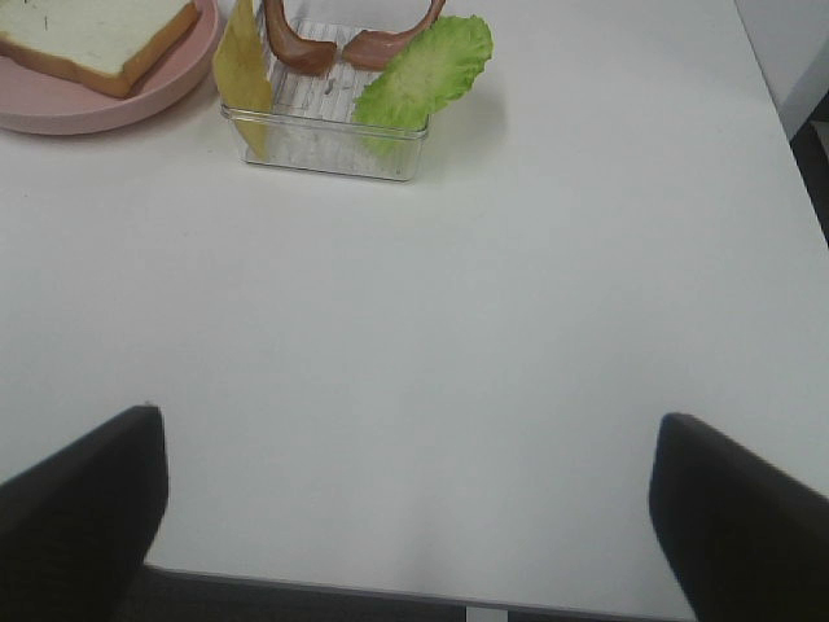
Laterally, the lettuce at (435, 70) lies away from the gripper tips by 0.021 m to the right.
In the end effector frame, the vertical misalignment between the approach axis and the lettuce at (435, 70) is 0.053 m up.
The remaining forward travel before the fingers are even with the lettuce at (435, 70) is 0.347 m.
